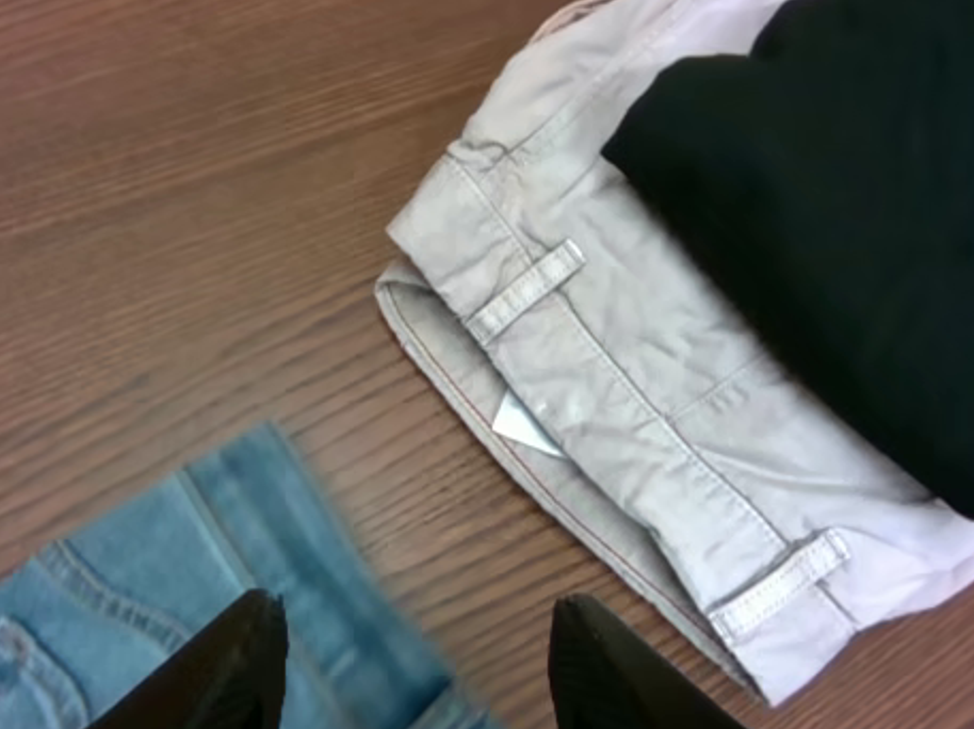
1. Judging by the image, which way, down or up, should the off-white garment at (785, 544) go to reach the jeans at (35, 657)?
down
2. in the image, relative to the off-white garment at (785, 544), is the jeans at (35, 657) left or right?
left
